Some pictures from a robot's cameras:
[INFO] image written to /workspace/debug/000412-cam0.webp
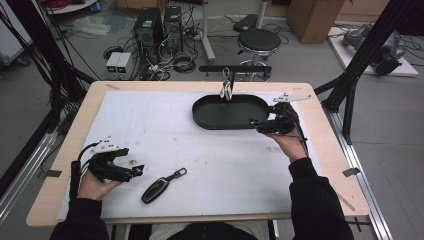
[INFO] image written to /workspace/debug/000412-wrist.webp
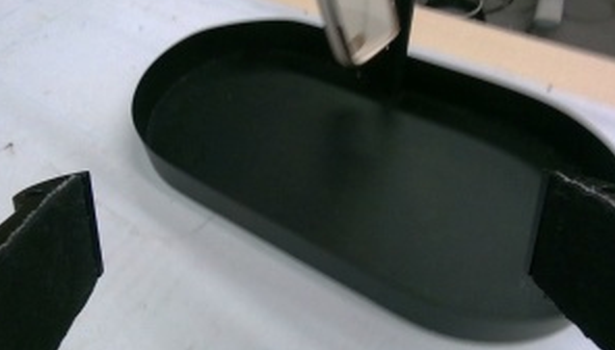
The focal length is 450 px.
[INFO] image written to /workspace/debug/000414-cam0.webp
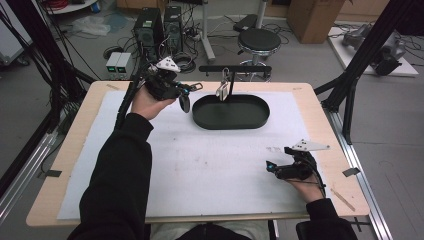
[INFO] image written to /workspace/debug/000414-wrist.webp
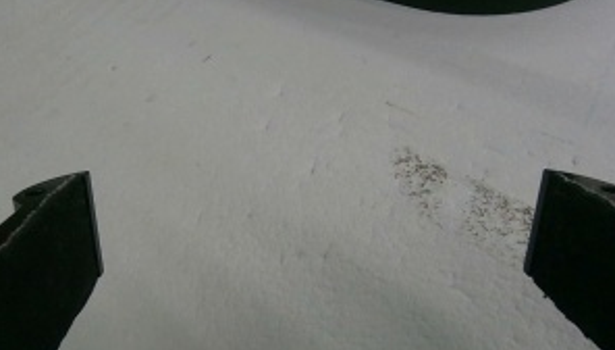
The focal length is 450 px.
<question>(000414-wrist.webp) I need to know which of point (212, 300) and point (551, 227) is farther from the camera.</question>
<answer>Point (212, 300) sits farther back.</answer>
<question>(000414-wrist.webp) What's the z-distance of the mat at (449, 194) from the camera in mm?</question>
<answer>About 153 mm from the camera.</answer>
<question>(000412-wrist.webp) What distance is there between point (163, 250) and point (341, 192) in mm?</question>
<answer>Looks like 107 mm.</answer>
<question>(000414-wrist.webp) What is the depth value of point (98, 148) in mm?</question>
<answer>Its depth is about 170 mm.</answer>
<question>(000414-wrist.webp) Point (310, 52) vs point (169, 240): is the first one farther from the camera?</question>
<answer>yep</answer>
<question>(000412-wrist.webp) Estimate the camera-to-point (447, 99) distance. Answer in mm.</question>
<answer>Somewhere near 306 mm.</answer>
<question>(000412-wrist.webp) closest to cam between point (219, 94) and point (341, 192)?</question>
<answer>That would be point (341, 192).</answer>
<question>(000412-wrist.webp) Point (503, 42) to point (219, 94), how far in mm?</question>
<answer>About 237 mm apart.</answer>
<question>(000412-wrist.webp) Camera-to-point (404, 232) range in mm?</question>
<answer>Close to 250 mm.</answer>
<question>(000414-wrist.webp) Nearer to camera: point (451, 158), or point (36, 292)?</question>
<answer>Going with point (36, 292).</answer>
